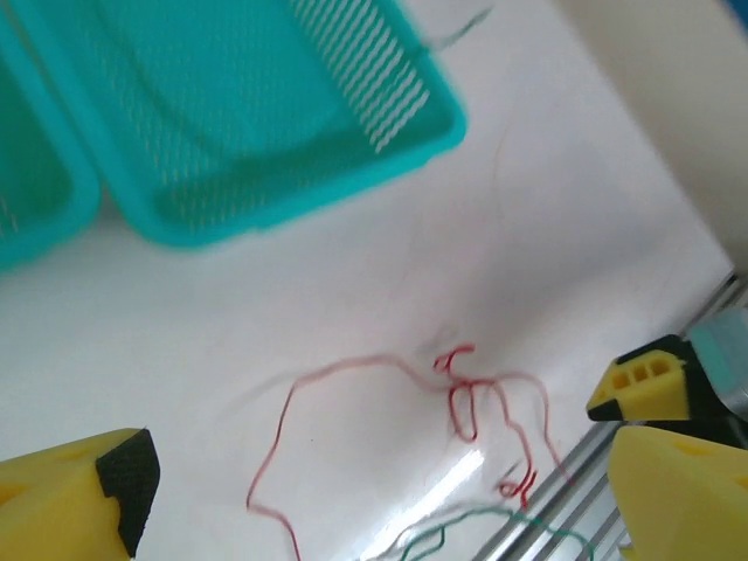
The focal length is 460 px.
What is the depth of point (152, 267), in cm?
34.3
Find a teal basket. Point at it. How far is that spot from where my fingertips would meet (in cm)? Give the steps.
Where the fingertips would meet: pixel (382, 450), depth ≈ 9.4 cm
Teal basket: pixel (229, 117), depth ≈ 40.0 cm
Forward = object depth - fingertip depth = 40.0 - 9.4 = 30.6 cm
Right of the fingertips ≈ -12.8 cm
Down from the fingertips ≈ -17.7 cm
Straight-line distance = √(forward² + right² + down²) = √(30.6² + (-12.8)² + (-17.7)²) = 37.6 cm
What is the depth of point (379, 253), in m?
0.421
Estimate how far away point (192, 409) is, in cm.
32.5
